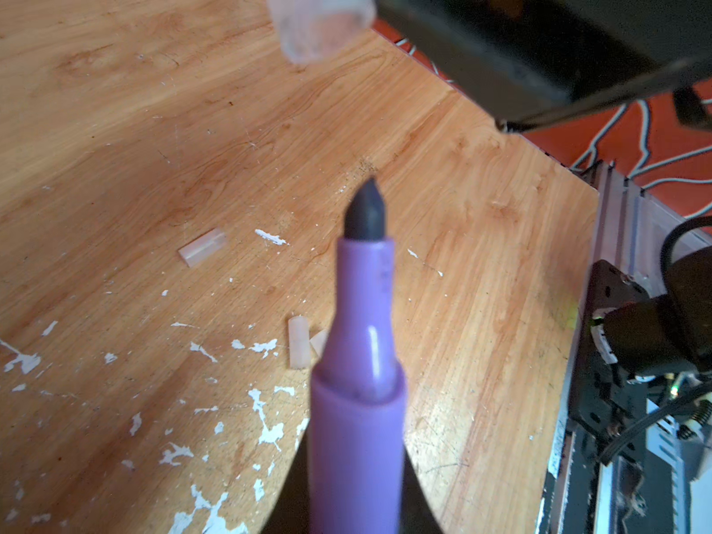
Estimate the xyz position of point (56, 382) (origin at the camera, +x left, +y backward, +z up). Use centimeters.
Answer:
(18.8, -18.3, -6.7)

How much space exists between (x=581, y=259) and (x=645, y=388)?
13.7cm

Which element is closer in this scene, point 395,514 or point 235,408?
point 395,514

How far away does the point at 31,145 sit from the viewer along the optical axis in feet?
0.771

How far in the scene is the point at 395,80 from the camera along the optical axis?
42.1 cm

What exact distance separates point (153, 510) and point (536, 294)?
363mm

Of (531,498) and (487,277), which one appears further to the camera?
(487,277)

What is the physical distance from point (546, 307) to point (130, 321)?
0.380 meters

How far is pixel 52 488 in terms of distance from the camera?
16.5 centimetres

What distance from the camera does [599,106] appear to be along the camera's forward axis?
0.071 m

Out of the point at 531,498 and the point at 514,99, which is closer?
the point at 514,99

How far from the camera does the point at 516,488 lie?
0.791 feet

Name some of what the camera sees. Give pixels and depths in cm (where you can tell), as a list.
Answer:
- spare cap (202, 247): 23.4 cm
- white paint flecks (266, 430): 20.7 cm
- purple pen (356, 370)

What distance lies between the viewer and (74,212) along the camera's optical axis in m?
0.225

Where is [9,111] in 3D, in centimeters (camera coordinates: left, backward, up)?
(29.8, -24.1, 12.5)

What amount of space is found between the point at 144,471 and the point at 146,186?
0.662 ft

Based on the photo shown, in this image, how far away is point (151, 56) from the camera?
1.019ft

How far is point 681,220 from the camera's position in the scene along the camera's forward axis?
0.488 metres
